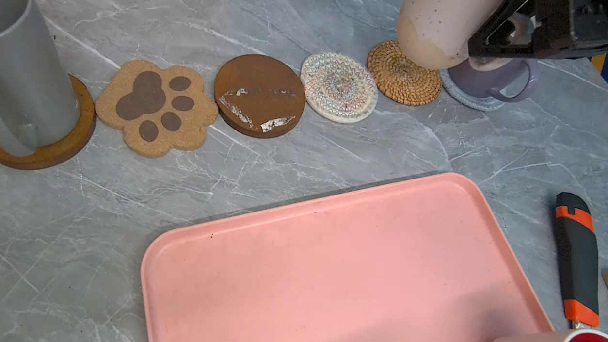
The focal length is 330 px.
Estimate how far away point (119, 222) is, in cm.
30.9
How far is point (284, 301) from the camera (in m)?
0.304
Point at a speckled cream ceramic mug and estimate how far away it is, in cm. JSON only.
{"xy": [445, 27], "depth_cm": 30.3}
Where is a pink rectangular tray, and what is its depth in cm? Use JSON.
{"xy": [296, 298], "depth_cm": 30.7}
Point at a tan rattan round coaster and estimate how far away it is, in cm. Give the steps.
Location: (409, 84)
Edge pixels: (369, 52), (434, 99)
Span in pixels = √((434 - 369)² + (99 - 52)²) = 80 px
True span ≈ 10.6 cm
Distance = focal length · true span / span in pixels = 330 · 10.6 / 80 = 43.7 cm
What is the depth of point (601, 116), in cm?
49.5
